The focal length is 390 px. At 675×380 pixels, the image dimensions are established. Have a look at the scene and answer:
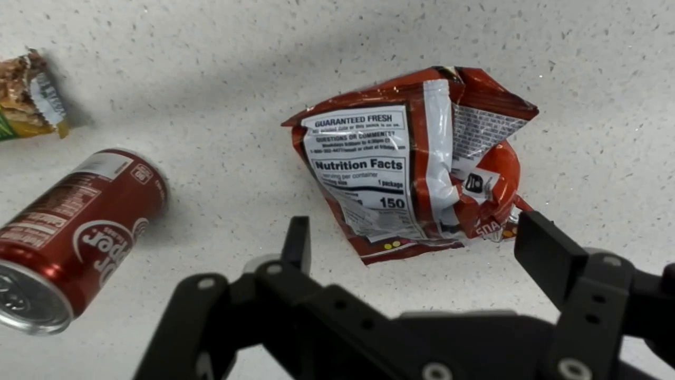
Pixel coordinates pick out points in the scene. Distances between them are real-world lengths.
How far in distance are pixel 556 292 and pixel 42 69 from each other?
0.922 ft

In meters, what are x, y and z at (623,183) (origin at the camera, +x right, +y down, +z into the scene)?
(0.173, -0.004, 0.236)

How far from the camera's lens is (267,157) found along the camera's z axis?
25.1 centimetres

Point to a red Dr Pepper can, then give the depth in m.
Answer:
(89, 222), 0.205 m

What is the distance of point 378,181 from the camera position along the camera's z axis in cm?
19.1

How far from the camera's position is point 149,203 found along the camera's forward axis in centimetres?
24.6

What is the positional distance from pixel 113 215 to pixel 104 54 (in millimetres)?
93

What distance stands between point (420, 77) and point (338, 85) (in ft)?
0.17

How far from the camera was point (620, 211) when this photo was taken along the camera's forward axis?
24.8 centimetres

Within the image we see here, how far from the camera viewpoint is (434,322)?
96mm

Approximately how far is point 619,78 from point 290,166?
7.51 inches

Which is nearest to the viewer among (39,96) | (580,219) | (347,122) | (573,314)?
(573,314)

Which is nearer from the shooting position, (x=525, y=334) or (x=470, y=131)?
(x=525, y=334)

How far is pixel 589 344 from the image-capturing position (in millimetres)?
78

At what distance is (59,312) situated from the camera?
0.628 ft

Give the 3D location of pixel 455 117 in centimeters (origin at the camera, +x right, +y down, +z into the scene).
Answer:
(5.7, -3.6, 18.9)

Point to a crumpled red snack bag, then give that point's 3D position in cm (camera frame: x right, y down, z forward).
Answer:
(380,173), at (2.0, -0.8, 18.9)

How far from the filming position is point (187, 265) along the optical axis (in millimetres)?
316

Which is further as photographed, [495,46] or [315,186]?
[315,186]
